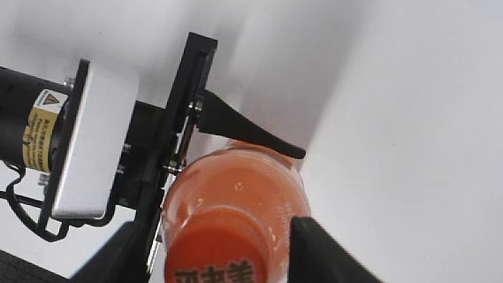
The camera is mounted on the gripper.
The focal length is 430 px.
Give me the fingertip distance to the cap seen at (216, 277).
About 0.7 centimeters.
